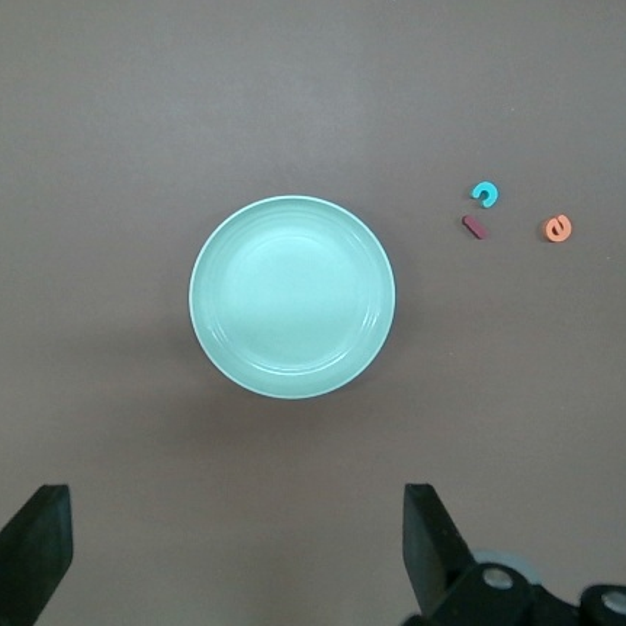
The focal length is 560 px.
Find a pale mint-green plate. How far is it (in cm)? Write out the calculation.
Pixel: (291, 283)
Edge pixels: (189, 297), (394, 297)
Span in the image = 394 - 189 = 205 px
Physical span ≈ 19.6 cm
Depth = focal length · physical span / span in the image = 560 · 19.6 / 205 = 53.5 cm
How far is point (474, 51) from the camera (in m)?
0.535
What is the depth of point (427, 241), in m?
0.560
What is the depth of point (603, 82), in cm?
54.1
